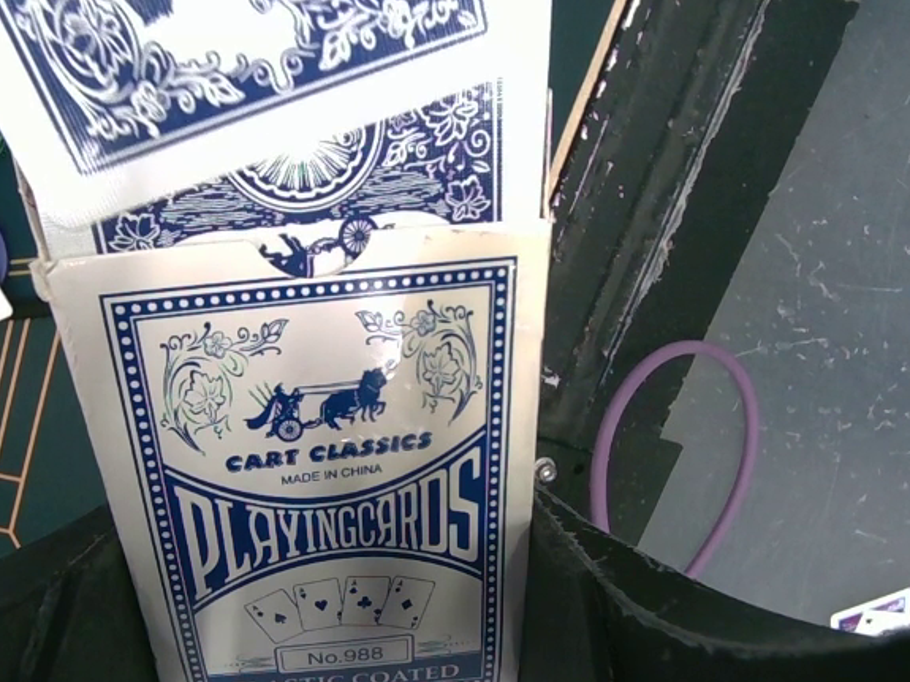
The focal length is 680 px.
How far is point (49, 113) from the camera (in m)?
0.075
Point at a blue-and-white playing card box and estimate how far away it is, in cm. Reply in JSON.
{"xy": [312, 407], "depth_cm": 9.4}
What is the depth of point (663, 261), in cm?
34.3
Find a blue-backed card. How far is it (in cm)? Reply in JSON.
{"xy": [154, 83], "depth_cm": 7.5}
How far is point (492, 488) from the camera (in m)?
0.104
